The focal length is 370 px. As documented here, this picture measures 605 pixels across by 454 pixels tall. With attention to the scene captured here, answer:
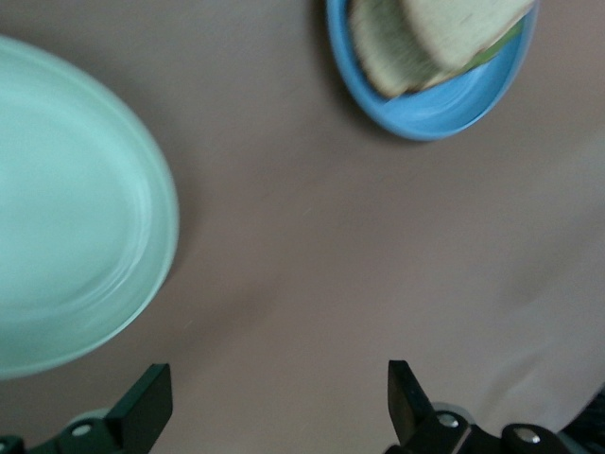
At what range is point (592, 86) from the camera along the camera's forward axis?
41.4 centimetres

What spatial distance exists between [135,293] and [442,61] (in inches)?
11.02

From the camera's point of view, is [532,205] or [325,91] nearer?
[325,91]

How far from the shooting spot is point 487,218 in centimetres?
40.5

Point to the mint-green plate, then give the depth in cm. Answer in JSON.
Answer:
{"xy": [66, 209], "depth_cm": 23.4}

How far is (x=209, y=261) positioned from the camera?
290 mm

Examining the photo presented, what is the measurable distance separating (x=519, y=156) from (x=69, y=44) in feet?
1.370

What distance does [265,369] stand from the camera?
341mm

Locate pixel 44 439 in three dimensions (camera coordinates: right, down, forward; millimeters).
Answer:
(-198, 158, 277)

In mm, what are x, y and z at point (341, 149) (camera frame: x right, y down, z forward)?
(31, -68, 310)

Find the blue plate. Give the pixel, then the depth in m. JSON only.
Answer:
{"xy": [454, 108], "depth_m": 0.330}

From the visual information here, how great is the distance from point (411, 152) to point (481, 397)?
1.213 feet

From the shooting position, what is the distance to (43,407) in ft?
0.885

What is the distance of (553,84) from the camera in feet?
1.275

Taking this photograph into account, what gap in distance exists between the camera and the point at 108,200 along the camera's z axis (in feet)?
0.790

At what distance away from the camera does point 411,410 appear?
114mm

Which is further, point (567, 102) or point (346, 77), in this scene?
point (567, 102)

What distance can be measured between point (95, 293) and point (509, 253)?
1.417 ft

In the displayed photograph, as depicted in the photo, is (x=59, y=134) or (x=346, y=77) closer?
(x=59, y=134)
